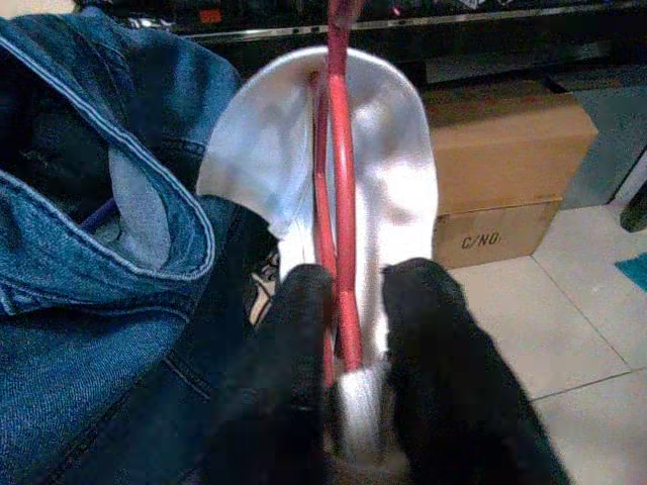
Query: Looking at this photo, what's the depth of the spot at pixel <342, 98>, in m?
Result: It's roughly 0.095 meters from the lens.
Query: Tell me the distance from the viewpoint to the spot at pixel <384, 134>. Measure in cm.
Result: 12.8 centimeters from the camera.
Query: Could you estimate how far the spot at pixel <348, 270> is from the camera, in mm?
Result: The depth is 98 millimeters.
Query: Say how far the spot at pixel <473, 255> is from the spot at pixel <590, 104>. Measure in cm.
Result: Best guess: 47.5 centimeters.
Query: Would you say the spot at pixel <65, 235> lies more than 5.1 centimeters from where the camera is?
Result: Yes
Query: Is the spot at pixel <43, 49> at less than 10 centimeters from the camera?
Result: No
